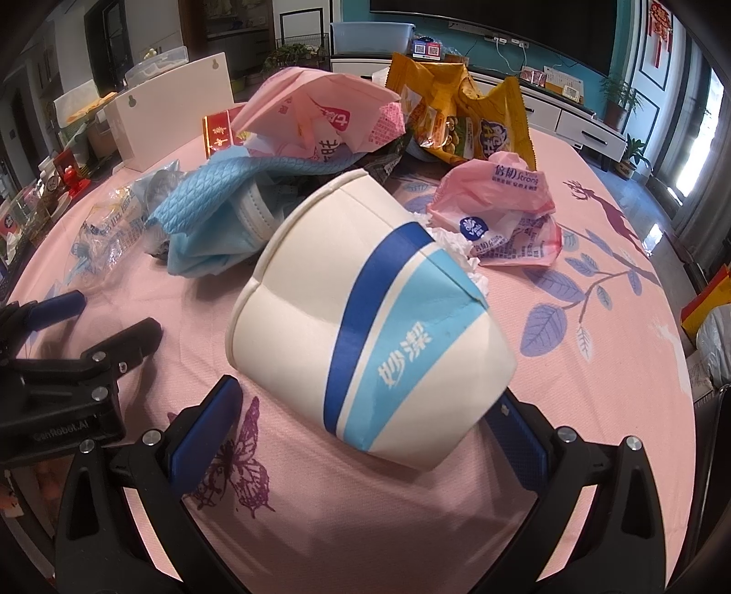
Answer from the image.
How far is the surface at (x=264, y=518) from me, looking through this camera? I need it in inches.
~3.2 in.
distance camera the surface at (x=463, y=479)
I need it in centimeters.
~9.0 cm.
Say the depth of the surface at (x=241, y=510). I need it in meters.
~0.081 m.
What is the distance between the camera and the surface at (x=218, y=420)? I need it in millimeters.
~87 mm.
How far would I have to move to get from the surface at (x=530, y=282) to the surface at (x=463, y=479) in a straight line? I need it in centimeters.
~11.8 cm.
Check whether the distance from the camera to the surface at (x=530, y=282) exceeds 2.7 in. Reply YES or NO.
YES.
